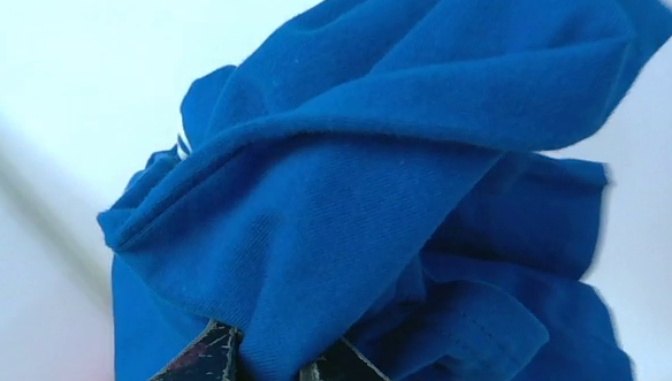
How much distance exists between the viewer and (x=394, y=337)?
0.12 metres

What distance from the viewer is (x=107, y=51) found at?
59.8 cm

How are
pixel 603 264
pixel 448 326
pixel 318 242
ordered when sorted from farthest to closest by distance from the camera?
pixel 603 264, pixel 448 326, pixel 318 242

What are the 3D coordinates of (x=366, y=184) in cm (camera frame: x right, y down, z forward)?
(0.6, -0.1, 9.8)

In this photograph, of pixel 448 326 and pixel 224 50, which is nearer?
pixel 448 326

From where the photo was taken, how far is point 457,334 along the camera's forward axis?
0.400 feet

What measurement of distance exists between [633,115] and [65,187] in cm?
83.6

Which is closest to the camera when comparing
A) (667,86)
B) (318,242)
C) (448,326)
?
(318,242)

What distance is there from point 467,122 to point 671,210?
1.420 feet

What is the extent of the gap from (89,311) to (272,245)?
3.428ft

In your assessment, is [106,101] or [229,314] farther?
[106,101]

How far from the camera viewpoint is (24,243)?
2.898 feet

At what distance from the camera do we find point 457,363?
0.12 metres

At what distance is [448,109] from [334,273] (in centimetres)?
3.8

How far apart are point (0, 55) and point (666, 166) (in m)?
0.81

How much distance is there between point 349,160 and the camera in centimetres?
9.8

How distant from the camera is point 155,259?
0.11 m

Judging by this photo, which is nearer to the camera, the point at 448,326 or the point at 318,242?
the point at 318,242

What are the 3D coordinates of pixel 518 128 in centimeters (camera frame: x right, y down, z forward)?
(3.4, -1.1, 9.8)

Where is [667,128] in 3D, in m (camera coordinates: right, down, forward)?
(0.252, -0.046, 0.404)

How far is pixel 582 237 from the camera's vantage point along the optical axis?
0.546 feet

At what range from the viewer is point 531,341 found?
129 millimetres

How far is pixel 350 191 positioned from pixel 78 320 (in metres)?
1.05
